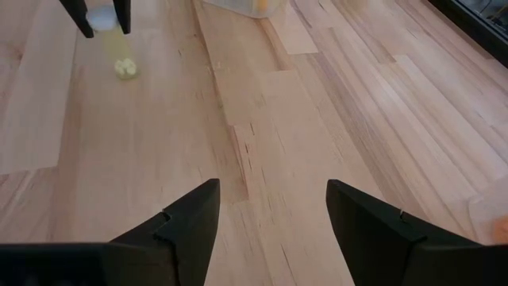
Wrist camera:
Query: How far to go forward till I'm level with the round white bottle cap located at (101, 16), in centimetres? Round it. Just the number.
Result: 14
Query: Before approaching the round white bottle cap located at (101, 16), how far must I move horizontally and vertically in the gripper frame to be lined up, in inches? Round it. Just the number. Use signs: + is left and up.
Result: 5, 3
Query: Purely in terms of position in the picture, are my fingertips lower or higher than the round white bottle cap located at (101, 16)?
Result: lower
